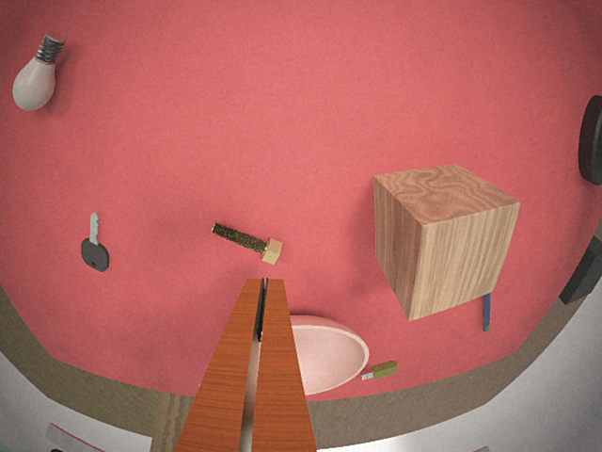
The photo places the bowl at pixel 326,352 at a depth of 7.6 inches.
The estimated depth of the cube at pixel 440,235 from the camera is 3.3 inches.
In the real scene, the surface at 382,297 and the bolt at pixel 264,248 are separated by 3.8 inches, point to point.
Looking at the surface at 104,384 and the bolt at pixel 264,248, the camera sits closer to the bolt at pixel 264,248.
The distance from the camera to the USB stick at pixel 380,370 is 8.6 inches.
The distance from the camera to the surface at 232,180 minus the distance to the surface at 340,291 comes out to -1.7 inches.
